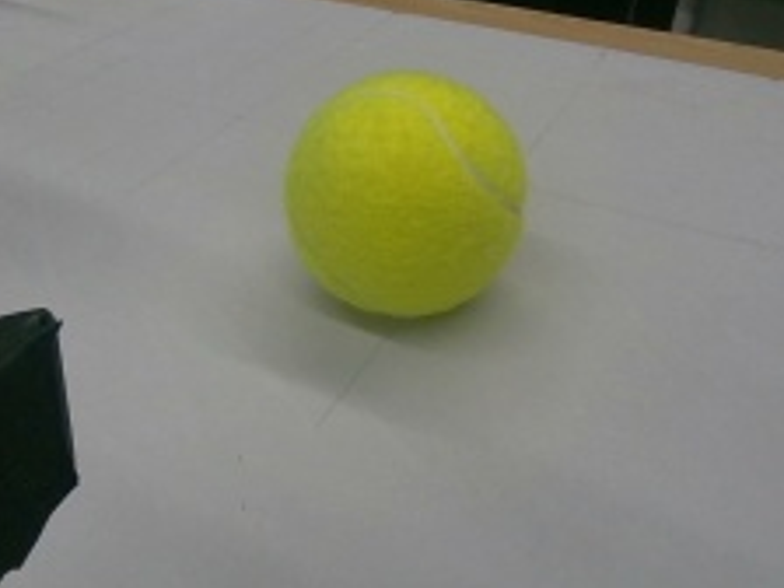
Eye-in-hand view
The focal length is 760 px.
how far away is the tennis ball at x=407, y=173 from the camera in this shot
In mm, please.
Depth: 180mm.
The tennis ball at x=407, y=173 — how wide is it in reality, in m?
Around 0.062m across.
